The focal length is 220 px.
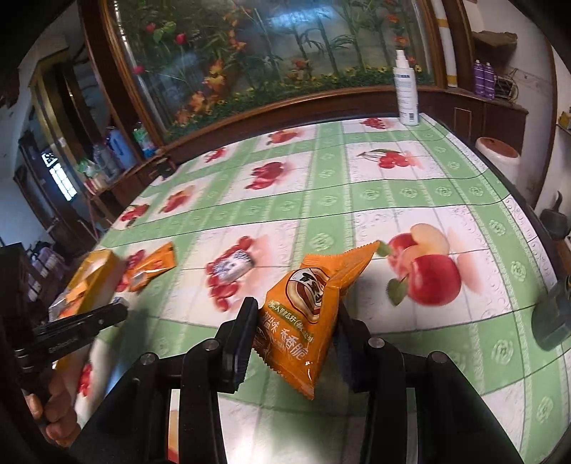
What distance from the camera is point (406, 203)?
0.22 metres

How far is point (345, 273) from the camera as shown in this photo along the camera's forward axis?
117mm

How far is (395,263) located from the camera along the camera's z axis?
173 mm

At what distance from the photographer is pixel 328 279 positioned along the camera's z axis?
0.12m

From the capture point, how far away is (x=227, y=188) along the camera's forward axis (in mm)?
364

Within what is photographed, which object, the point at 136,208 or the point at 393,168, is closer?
the point at 393,168

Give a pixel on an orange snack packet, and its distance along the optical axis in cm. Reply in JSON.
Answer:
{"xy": [303, 321], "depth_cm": 9.7}

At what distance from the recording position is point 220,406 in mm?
127

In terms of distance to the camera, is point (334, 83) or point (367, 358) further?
point (334, 83)

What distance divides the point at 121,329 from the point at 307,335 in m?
0.26

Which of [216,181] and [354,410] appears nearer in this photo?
[354,410]

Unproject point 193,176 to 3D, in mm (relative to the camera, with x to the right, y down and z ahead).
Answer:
(-238, -170, 478)

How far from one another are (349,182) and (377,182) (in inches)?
1.45

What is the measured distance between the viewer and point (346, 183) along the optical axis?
0.27 metres

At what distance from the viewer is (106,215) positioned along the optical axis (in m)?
1.61

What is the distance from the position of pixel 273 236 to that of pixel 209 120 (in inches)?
48.68

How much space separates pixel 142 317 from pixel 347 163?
35.3 centimetres

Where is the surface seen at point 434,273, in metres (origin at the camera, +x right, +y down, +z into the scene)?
(0.120, 0.023, 0.155)
